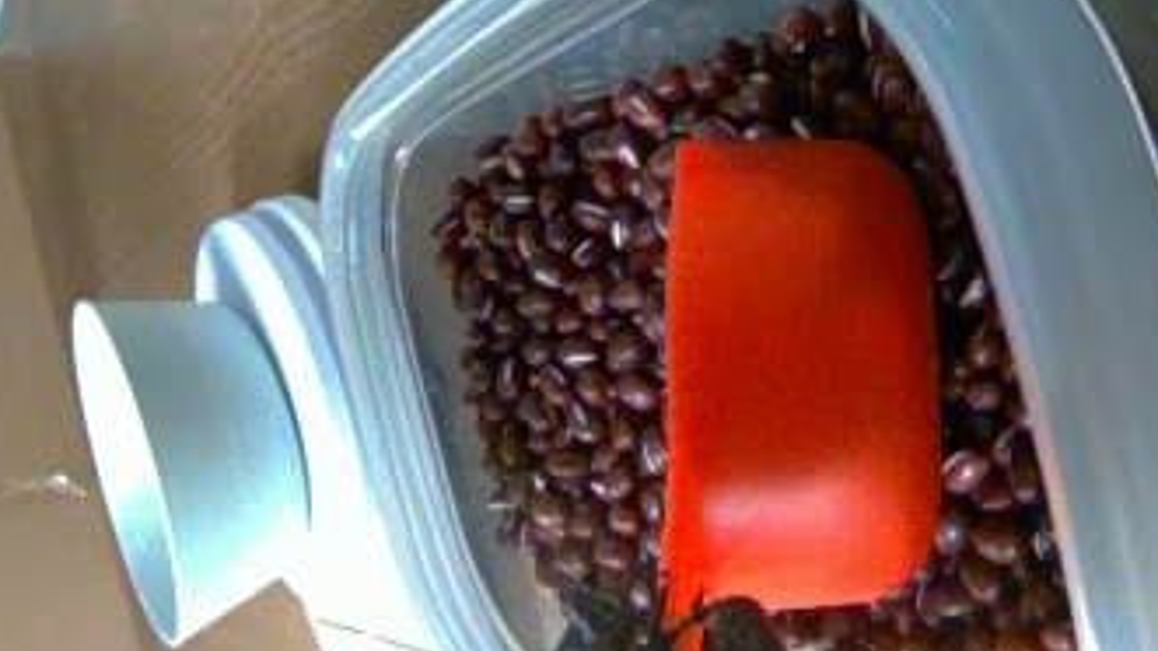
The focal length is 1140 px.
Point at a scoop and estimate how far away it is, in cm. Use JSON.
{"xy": [799, 327], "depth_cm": 12.2}
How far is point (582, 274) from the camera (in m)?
0.184
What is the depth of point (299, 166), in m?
0.439
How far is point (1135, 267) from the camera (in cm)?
8.5
